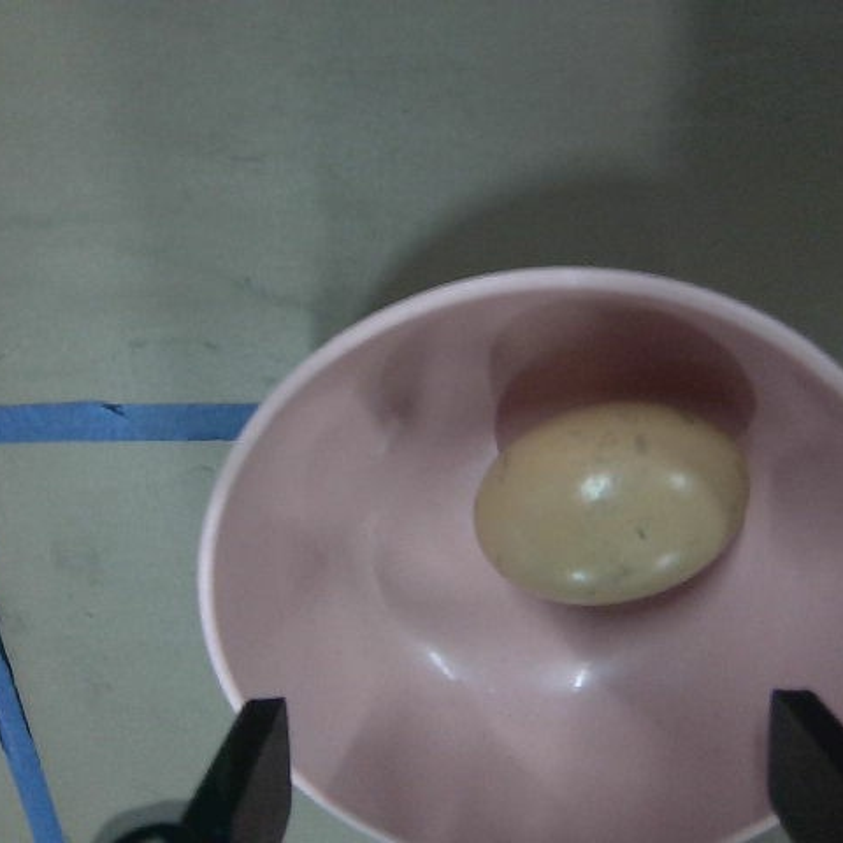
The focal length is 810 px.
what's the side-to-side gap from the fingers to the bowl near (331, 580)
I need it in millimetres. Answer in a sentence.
Seen from the wrist camera, the bowl near (331, 580) is offset from the fingertips by 43 millimetres left.

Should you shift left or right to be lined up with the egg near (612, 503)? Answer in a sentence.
Relative to my fingers, the egg near (612, 503) is on my right.

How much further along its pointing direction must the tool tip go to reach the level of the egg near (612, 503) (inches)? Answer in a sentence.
Looking down the gripper's axis, the fingertips are behind the egg near (612, 503) by 0.5 inches.

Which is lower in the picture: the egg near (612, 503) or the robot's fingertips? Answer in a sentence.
In the picture, the robot's fingertips appear lower than the egg near (612, 503).

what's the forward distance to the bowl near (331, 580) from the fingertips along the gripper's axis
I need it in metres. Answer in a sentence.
Along where the gripper points, the separation between its tips and the bowl near (331, 580) is 0.036 metres.

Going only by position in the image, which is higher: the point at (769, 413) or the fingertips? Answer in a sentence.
In the image, the point at (769, 413) appears higher than the fingertips.

